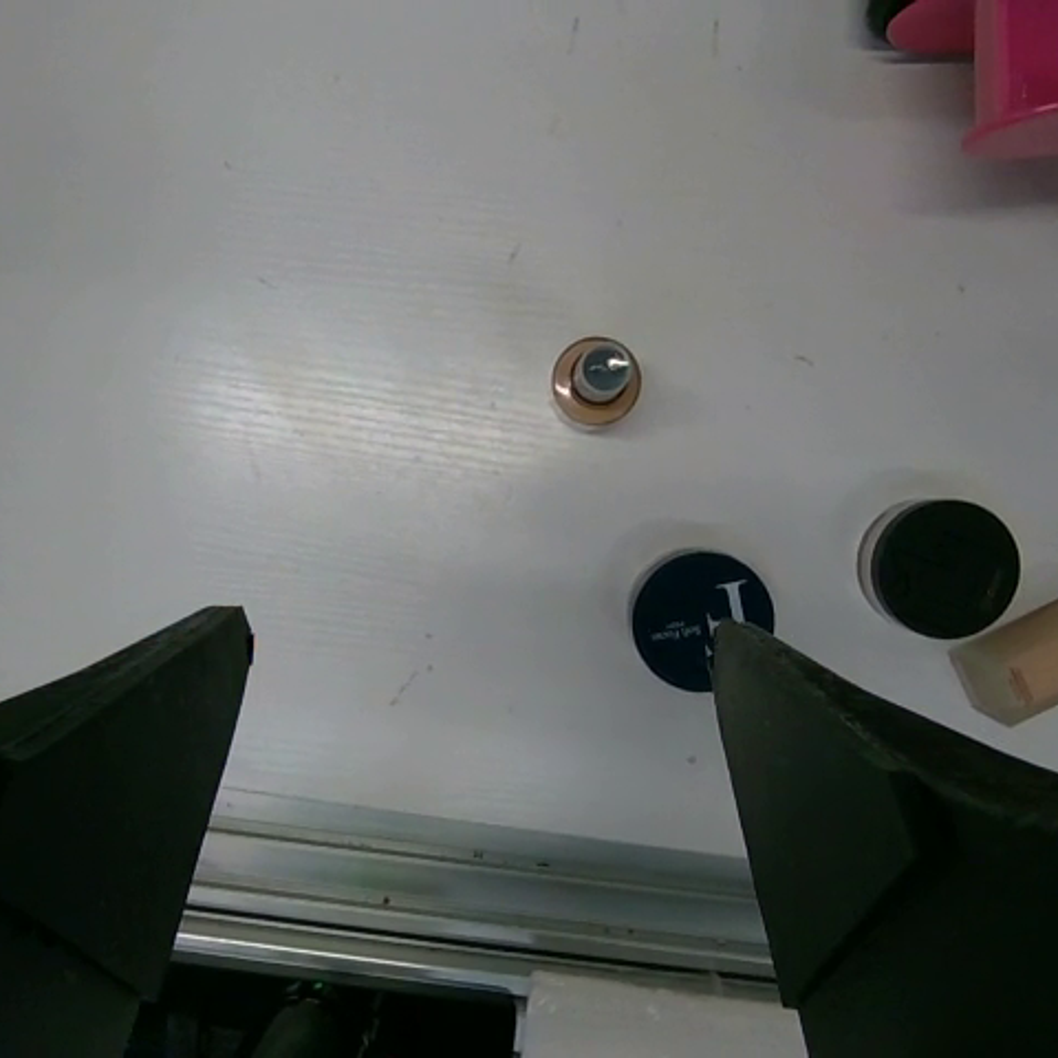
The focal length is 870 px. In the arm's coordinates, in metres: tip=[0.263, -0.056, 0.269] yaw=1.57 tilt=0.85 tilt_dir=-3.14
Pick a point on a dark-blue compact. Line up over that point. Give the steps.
Dark-blue compact: at (693, 622)
Going straight down, the gripper lands at: (505, 553)
Offset right in the image ≈ 0.083 m
Offset up in the image ≈ -0.029 m
Image right, in the arm's axes = (cos(yaw), sin(yaw)) = (cos(1.57), sin(1.57)) = (0.001, 1.000)
Image up, in the arm's axes = (-sin(yaw), cos(yaw)) = (-1.000, 0.001)
Move = offset right * image right + offset up * image up = 0.083 * (0.001, 1.000) + (-0.029) * (-1.000, 0.001) = (0.029, 0.083) m
Goal = tip + move = (0.263, -0.056) + (0.029, 0.083) = (0.292, 0.027) m
Length of the move = sqrt(0.029^2 + 0.083^2) = 0.088 m
Lined up to begin with (within 0.02 m)? 0.088 >= 0.02, so no
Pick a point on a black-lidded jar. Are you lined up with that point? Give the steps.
Black-lidded jar: at (940, 567)
Going straight down, the gripper lands at: (505, 553)
Offset right in the image ≈ 0.190 m
Offset up in the image ≈ -0.004 m
Image right, in the arm's axes = (cos(yaw), sin(yaw)) = (cos(1.57), sin(1.57)) = (0.001, 1.000)
Image up, in the arm's axes = (-sin(yaw), cos(yaw)) = (-1.000, 0.001)
Move = offset right * image right + offset up * image up = 0.190 * (0.001, 1.000) + (-0.004) * (-1.000, 0.001) = (0.004, 0.190) m
Goal = tip + move = (0.263, -0.056) + (0.004, 0.190) = (0.267, 0.134) m
Length of the move = sqrt(0.004^2 + 0.190^2) = 0.190 m
Lined up (within 0.02 m)? 0.190 >= 0.02, so no
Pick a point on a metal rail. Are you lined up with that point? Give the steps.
Metal rail: at (466, 882)
Going straight down, the gripper lands at: (505, 553)
Offset right in the image ≈ -0.019 m
Offset up in the image ≈ -0.165 m
Image right, in the arm's axes = (cos(yaw), sin(yaw)) = (cos(1.57), sin(1.57)) = (0.001, 1.000)
Image up, in the arm's axes = (-sin(yaw), cos(yaw)) = (-1.000, 0.001)
Move = offset right * image right + offset up * image up = -0.019 * (0.001, 1.000) + (-0.165) * (-1.000, 0.001) = (0.165, -0.019) m
Goal = tip + move = (0.263, -0.056) + (0.165, -0.019) = (0.428, -0.075) m
Length of the move = sqrt(0.165^2 + (-0.019)^2) = 0.166 m
Lined up (within 0.02 m)? 0.166 >= 0.02, so no
